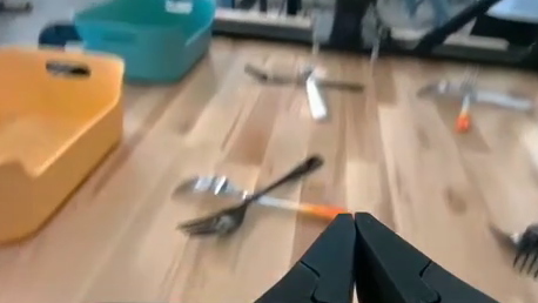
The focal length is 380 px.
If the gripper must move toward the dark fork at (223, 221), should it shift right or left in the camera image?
left
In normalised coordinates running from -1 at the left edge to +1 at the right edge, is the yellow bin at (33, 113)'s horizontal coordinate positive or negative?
negative
